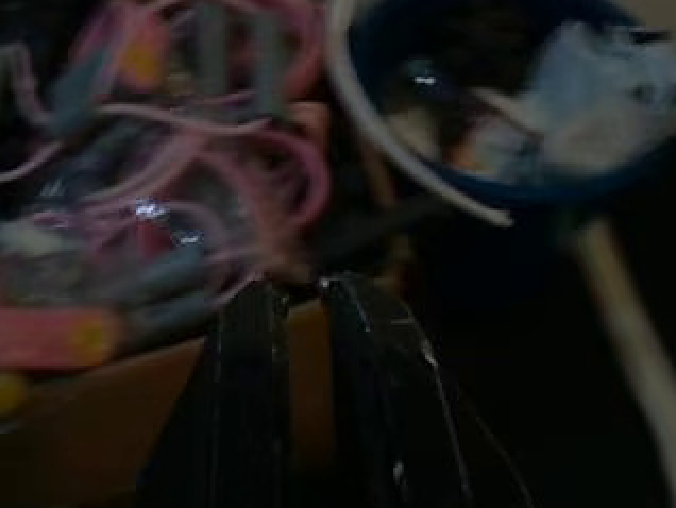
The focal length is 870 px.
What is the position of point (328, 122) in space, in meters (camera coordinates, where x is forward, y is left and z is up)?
(0.739, 0.009, 0.113)

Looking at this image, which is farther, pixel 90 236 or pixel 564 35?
pixel 564 35

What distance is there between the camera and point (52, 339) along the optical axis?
57.3 cm

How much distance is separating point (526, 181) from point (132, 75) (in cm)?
35.8

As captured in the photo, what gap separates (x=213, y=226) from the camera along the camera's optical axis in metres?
0.64

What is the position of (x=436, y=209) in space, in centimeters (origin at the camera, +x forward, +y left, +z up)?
(66.6, -7.3, 3.5)

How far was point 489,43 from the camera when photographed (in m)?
0.82

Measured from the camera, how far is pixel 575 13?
33.86 inches

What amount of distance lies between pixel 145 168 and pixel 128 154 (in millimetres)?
26

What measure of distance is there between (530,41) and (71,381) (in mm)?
546

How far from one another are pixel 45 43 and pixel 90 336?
281 mm

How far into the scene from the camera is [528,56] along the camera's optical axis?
2.799ft

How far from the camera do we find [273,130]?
2.280ft

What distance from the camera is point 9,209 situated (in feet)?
2.26

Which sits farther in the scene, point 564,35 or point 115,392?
point 564,35

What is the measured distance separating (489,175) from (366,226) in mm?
189

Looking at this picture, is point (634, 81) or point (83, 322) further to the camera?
point (634, 81)

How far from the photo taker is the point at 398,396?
7.9 cm

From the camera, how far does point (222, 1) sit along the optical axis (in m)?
0.72

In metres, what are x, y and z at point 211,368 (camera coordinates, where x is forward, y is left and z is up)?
(0.086, 0.012, -0.011)

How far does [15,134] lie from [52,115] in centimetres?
5.9
